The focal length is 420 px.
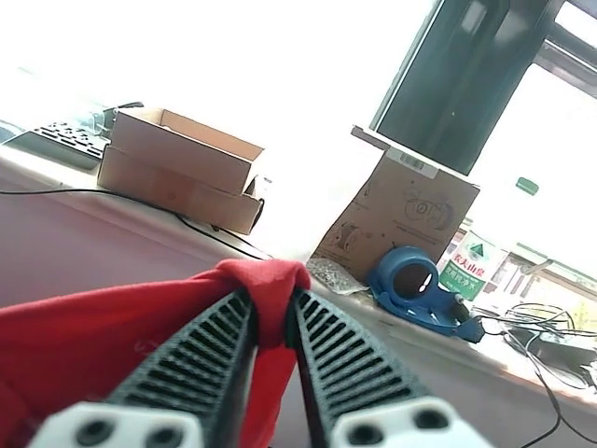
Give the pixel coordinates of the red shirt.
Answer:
[93,336]

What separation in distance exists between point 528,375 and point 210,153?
0.545m

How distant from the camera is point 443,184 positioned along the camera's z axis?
0.594 m

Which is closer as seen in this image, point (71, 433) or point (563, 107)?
point (71, 433)

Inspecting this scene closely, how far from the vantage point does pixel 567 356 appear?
69.6 centimetres

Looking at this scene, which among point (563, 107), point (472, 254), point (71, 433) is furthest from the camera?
point (563, 107)

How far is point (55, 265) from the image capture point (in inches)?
21.74

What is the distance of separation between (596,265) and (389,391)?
45.88 inches

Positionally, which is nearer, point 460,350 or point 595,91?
point 460,350

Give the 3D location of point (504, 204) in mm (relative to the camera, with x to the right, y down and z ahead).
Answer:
(331, -20, 668)

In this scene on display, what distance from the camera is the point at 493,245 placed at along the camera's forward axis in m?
0.674

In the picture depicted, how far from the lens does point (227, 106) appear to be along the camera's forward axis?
2.918 feet

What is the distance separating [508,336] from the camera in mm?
707

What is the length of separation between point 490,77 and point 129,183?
629 mm

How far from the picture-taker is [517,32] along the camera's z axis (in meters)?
0.730

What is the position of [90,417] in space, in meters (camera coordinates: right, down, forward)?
(-0.035, 0.035, 0.074)

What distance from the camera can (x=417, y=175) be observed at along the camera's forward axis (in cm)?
58.8

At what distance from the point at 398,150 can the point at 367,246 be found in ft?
0.465
